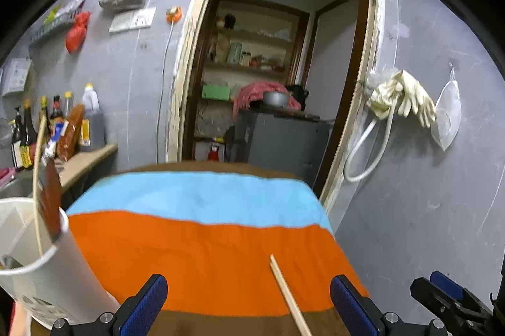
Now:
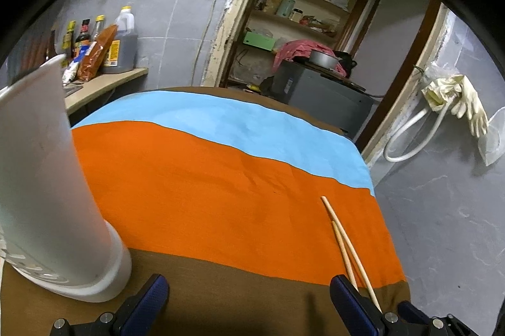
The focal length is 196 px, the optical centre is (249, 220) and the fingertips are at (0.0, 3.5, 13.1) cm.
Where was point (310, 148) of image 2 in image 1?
[257, 203]
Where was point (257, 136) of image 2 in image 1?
[210, 204]
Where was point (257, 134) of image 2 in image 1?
[210, 202]
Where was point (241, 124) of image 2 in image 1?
[196, 196]
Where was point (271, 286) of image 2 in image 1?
[223, 323]
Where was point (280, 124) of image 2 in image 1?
[230, 186]
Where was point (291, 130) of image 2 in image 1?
[239, 190]
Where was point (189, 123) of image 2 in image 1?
[153, 205]
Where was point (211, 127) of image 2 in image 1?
[171, 205]
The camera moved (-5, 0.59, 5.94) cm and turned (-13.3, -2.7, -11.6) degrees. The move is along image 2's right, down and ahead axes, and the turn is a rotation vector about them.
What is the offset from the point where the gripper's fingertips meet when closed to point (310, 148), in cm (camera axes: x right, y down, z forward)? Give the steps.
In image 1: (257, 203)
Lens distortion: too large to triangulate
Estimated depth: about 28.5 cm
Right of the camera: about 9.8 cm
Down from the camera: about -11.4 cm
From the fingertips = (right, down, depth) - fingertips = (9.8, -11.4, 28.5) - (0.0, 3.5, 13.1) = (9.8, -14.9, 15.4) cm
Is that point where the fingertips would close? no
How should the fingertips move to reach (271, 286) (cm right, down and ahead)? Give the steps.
In image 1: (223, 323)
Lens distortion: too large to triangulate
Estimated depth: about 13.9 cm
Right of the camera: about 1.6 cm
Down from the camera: about 4.9 cm
From the fingertips = (right, down, depth) - fingertips = (1.6, 4.9, 13.9) - (0.0, 3.5, 13.1) = (1.6, 1.4, 0.8) cm
Is that point where the fingertips would close? maybe
